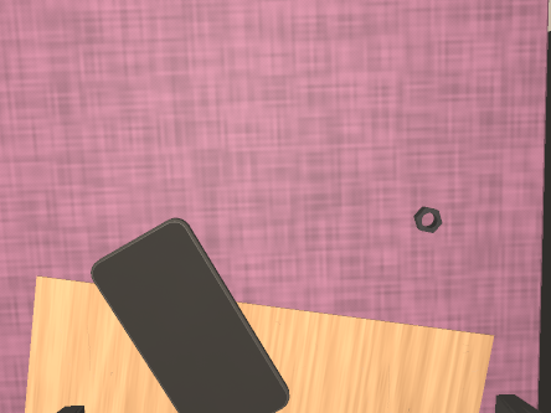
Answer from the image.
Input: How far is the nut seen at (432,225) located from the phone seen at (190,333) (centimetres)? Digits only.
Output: 18.4
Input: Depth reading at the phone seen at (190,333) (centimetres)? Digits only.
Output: 36.5
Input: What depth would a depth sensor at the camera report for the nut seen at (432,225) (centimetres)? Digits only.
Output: 35.8
